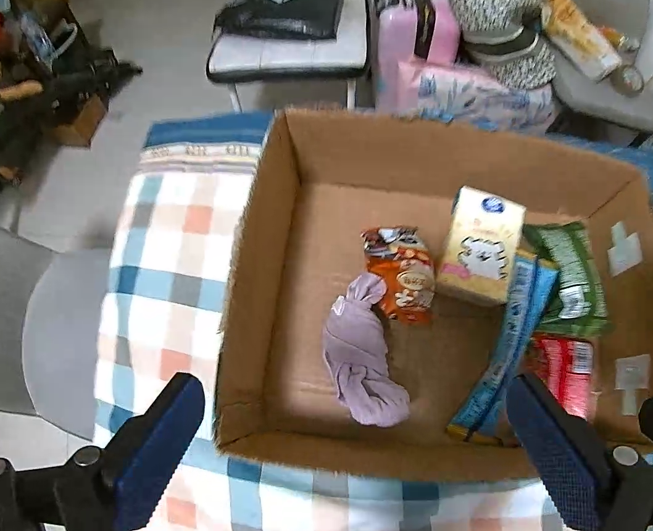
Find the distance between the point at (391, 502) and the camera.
25.3 centimeters
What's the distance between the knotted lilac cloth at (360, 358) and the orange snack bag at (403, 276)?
6.8 centimeters
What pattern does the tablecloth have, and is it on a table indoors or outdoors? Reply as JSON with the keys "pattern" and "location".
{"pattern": "checked", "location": "indoors"}
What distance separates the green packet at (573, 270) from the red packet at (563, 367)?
8.1 centimeters
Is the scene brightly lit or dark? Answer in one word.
Bright
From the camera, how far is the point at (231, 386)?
22.7 centimeters
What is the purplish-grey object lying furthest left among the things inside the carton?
A knotted piece of cloth
